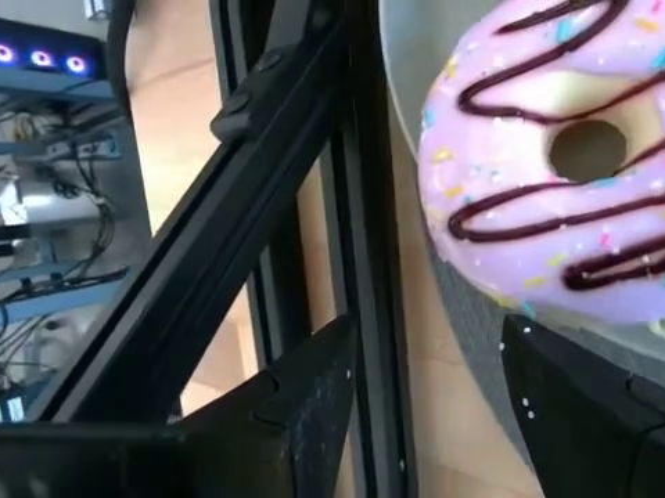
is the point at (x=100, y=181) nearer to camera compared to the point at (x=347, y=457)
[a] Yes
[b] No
[b]
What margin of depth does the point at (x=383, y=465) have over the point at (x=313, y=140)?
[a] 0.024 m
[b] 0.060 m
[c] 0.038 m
[c]
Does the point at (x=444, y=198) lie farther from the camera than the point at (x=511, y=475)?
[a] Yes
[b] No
[b]
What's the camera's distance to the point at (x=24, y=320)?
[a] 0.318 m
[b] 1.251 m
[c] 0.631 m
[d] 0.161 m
[b]
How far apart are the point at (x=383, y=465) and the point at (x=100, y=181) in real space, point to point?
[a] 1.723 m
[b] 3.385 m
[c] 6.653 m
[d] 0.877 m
[a]
